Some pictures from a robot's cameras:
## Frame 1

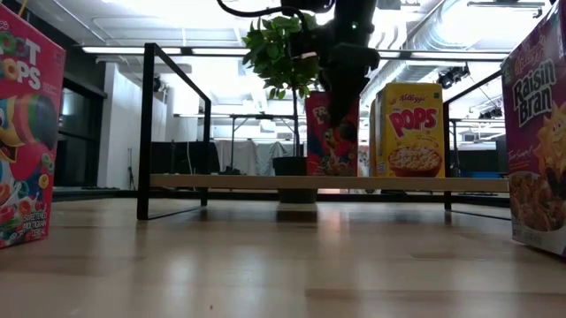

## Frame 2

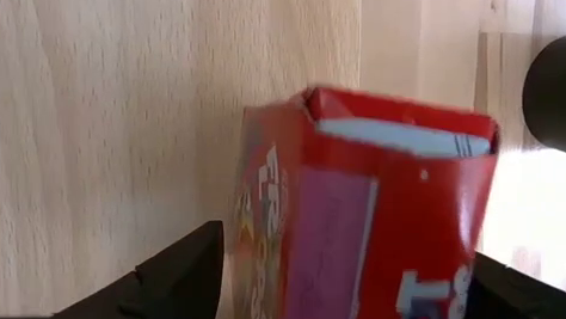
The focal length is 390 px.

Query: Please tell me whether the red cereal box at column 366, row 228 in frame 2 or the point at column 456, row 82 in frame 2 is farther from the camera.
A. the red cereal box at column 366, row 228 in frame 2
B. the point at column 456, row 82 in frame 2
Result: B.
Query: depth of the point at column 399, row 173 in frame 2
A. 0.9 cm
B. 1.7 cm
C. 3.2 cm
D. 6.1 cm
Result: D.
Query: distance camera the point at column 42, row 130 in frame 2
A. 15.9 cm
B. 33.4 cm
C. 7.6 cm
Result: A.
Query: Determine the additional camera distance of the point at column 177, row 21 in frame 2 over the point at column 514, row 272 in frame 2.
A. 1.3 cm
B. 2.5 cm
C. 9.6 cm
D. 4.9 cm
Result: C.
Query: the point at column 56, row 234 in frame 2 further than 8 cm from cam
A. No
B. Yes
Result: B.
